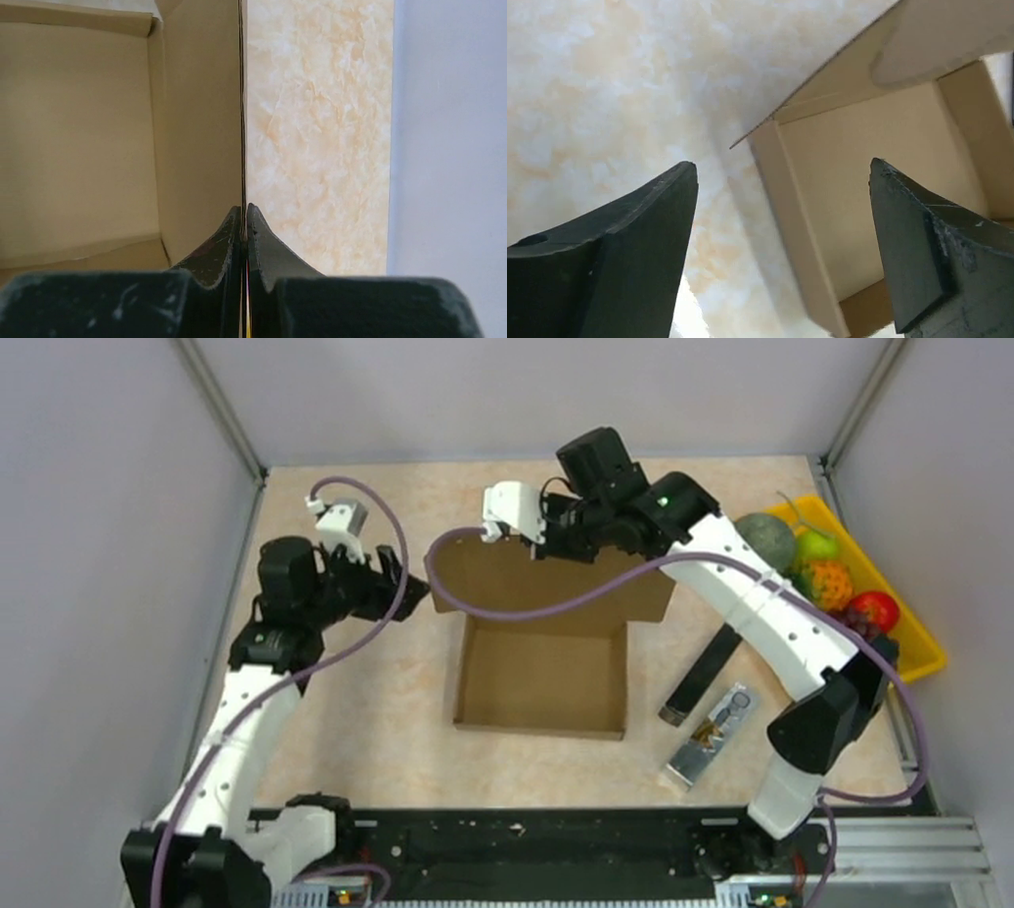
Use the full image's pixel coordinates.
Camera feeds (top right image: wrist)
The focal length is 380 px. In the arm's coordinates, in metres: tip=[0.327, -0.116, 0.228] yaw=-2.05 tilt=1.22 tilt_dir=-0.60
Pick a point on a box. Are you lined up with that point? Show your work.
Box: at (891, 150)
Going straight down, the gripper lands at: (707, 215)
Gap right in the image ~ 0.194 m
Gap up in the image ~ 0.075 m
Image right, in the arm's axes = (cos(yaw), sin(yaw)) = (cos(-2.05), sin(-2.05)) = (-0.461, -0.887)
Image up, in the arm's axes = (-sin(yaw), cos(yaw)) = (0.887, -0.461)
Move = gap right * image right + gap up * image up = 0.194 * (-0.461, -0.887) + 0.075 * (0.887, -0.461) = (-0.023, -0.207) m
New position = tip + move = (0.327, -0.116) + (-0.023, -0.207) = (0.304, -0.323) m
Distance to move = sqrt((-0.023)**2 + (-0.207)**2) = 0.208 m
Lined up (within 0.02 m)? 0.208 >= 0.02, so no
